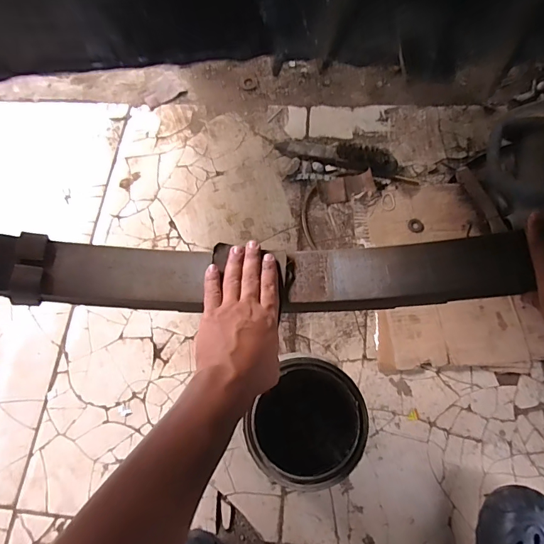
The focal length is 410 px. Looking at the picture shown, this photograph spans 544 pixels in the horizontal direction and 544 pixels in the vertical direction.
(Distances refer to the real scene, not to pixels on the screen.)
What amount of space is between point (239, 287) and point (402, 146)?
55.3 cm

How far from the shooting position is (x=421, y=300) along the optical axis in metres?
0.457

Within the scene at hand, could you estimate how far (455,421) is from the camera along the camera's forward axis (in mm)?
628

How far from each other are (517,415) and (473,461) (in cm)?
10.4

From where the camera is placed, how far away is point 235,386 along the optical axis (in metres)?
0.349

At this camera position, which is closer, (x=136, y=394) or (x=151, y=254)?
(x=151, y=254)

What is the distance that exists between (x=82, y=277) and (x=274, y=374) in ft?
0.733

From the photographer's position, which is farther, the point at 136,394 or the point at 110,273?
the point at 136,394

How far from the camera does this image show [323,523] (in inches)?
22.75

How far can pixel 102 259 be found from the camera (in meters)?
0.436

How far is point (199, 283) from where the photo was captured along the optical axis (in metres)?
0.449

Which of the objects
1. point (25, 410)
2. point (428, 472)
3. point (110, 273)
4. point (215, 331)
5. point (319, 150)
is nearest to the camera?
point (215, 331)

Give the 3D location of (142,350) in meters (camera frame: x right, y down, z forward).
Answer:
(-0.226, 0.138, 0.709)

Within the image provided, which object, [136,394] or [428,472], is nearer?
[428,472]

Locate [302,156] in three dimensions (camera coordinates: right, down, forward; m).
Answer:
(0.061, -0.231, 0.814)

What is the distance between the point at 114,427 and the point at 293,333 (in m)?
0.332

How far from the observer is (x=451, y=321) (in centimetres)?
68.2

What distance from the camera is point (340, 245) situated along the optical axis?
75.5 centimetres

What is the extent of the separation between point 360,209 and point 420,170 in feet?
0.506

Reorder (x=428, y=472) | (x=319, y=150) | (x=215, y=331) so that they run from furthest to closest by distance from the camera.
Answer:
(x=319, y=150), (x=428, y=472), (x=215, y=331)

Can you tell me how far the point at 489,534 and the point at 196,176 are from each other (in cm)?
75.8

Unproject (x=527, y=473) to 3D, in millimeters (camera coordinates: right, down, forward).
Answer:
(369, 292, 587)

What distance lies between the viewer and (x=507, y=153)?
789 mm
